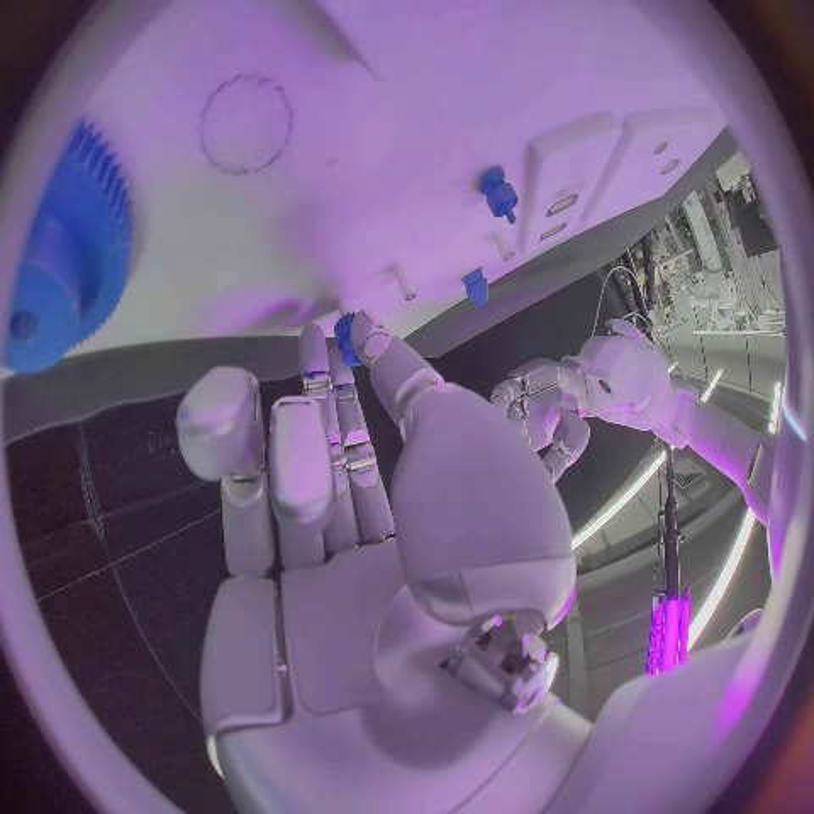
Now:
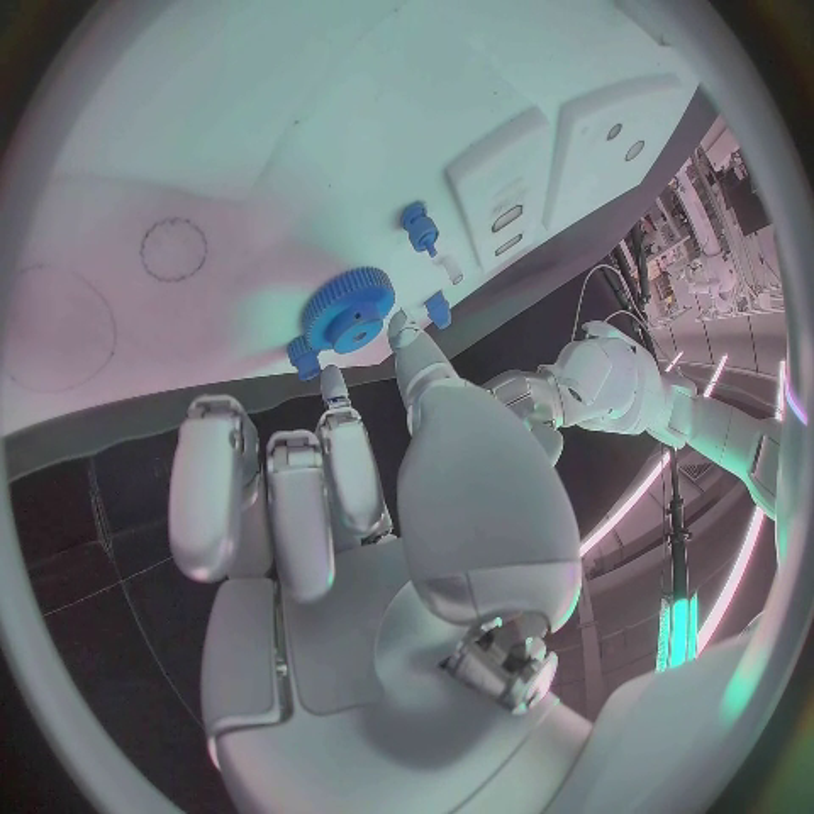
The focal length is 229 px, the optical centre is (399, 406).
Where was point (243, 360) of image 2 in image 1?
[278, 309]
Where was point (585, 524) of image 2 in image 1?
[577, 523]
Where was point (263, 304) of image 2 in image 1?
[323, 238]
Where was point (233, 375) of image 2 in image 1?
[261, 328]
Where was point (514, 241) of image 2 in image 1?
[558, 229]
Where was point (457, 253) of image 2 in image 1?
[508, 230]
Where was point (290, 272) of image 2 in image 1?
[365, 205]
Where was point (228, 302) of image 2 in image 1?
[286, 225]
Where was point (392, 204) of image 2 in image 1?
[476, 162]
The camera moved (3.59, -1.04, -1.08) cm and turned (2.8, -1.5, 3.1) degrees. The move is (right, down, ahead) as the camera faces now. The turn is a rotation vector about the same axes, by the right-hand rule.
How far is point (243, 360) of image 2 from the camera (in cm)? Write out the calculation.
Match in image 1: (278, 309)
Lens distortion: too large to triangulate
Estimated depth ≈ 13.2 cm
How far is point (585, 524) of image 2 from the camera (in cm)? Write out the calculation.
Match in image 1: (577, 523)
Lens distortion: too large to triangulate
Estimated depth ≈ 97.8 cm
